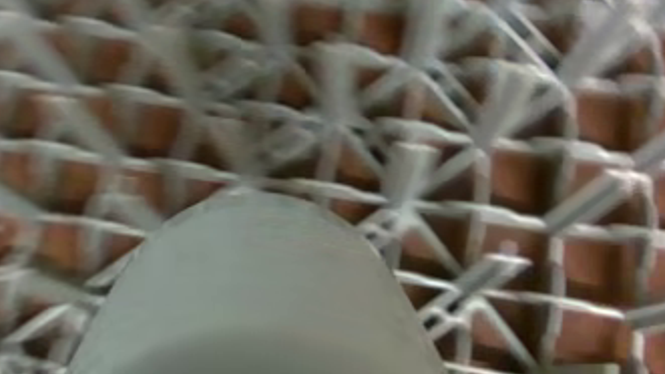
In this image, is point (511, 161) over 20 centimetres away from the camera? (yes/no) Yes
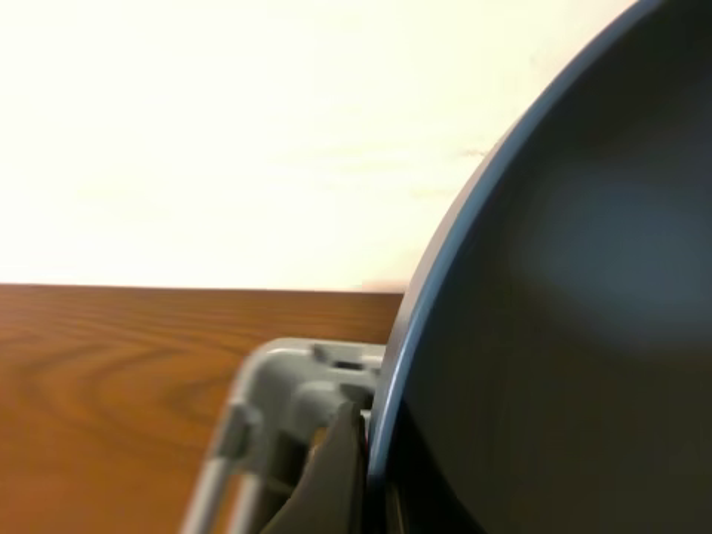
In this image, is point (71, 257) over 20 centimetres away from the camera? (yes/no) Yes
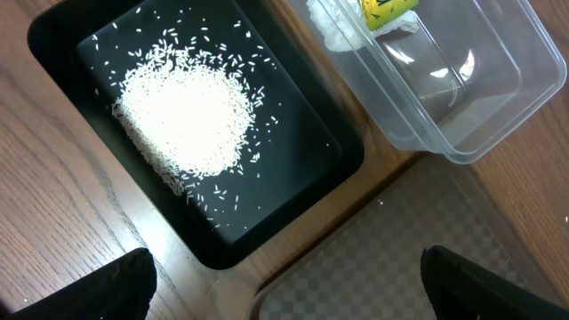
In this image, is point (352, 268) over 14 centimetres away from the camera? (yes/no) Yes
